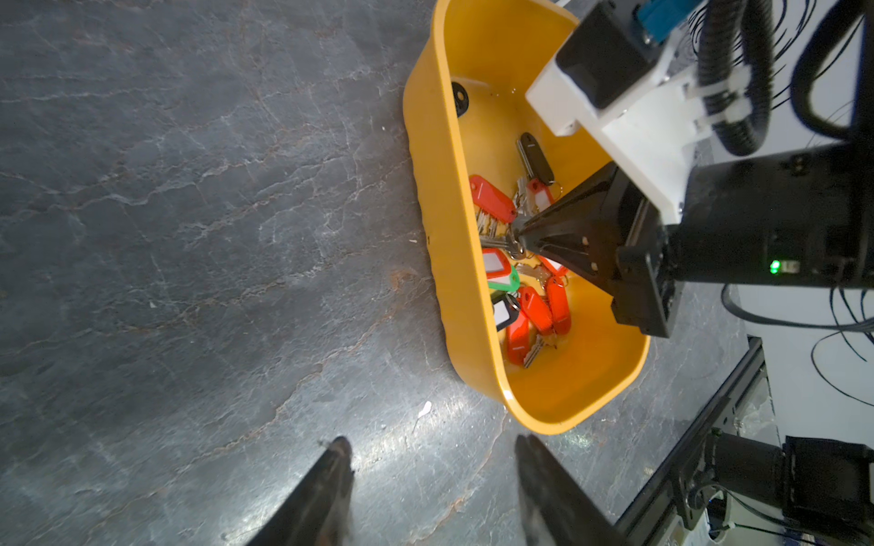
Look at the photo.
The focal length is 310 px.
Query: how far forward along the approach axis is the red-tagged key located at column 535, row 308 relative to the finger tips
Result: roughly 149 mm
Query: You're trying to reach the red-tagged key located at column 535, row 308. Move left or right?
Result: right
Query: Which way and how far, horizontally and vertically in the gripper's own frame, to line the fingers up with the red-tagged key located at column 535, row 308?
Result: right 83 mm; down 46 mm
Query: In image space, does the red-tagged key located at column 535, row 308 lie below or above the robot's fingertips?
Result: above
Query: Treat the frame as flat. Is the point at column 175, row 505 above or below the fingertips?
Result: below
